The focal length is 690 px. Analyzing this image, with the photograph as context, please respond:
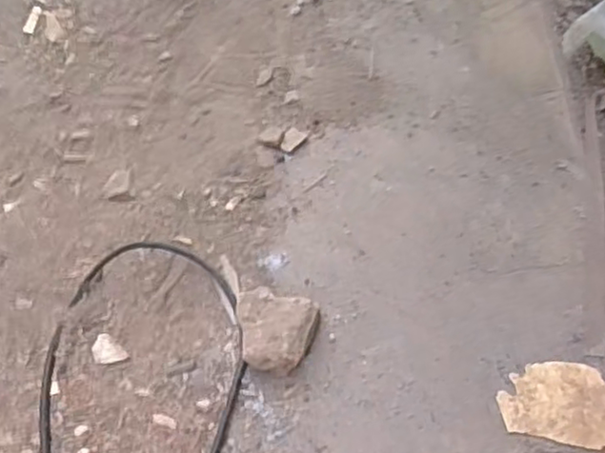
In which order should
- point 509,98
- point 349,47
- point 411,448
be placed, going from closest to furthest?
point 411,448 → point 509,98 → point 349,47

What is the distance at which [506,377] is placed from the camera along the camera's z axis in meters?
0.538

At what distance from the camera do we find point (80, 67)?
770 mm

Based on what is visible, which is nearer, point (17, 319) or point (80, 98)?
point (17, 319)

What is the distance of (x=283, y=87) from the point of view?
718mm

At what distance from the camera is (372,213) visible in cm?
63.3

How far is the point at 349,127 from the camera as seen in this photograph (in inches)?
26.95

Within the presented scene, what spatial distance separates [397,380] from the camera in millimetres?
555

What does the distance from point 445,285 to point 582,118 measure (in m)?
0.223

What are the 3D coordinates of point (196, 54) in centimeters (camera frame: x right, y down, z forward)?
(-10.9, -18.1, 76.2)

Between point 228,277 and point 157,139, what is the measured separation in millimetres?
178

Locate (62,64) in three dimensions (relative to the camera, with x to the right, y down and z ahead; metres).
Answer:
(-0.249, -0.170, 0.774)

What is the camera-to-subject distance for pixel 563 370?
1.731 ft

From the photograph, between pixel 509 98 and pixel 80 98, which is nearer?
pixel 509 98

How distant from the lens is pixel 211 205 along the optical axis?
0.661 m

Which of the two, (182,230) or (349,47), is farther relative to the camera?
(349,47)

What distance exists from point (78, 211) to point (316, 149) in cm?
23.2

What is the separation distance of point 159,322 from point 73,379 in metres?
0.083

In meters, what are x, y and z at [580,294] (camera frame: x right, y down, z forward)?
(0.238, 0.058, 0.559)

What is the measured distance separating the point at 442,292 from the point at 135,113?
368mm

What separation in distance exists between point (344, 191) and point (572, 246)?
0.703ft

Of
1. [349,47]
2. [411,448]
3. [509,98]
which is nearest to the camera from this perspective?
[411,448]

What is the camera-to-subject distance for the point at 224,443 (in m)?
0.553
